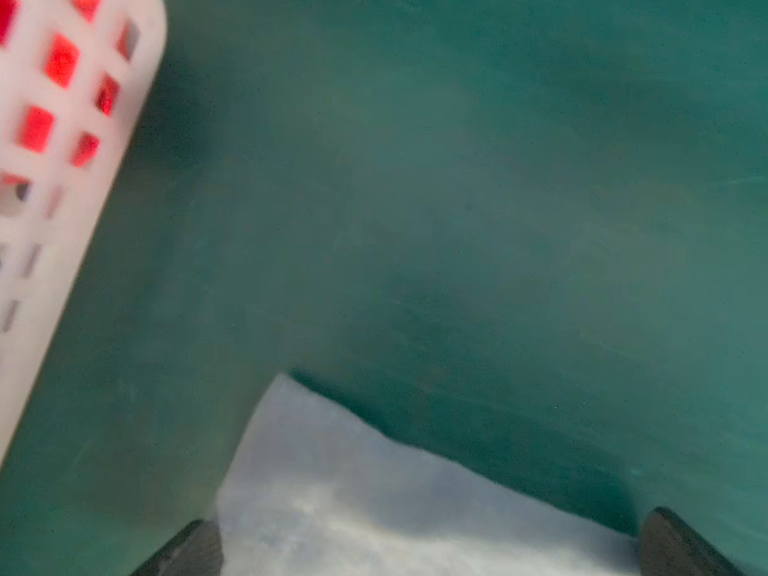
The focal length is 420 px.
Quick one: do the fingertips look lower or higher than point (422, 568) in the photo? higher
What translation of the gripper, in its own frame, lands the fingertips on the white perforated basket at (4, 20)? left: 2.4 inches, up: 3.6 inches and forward: 0.4 inches
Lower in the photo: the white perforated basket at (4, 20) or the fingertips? the fingertips
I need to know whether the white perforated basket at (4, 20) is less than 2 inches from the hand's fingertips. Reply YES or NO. NO
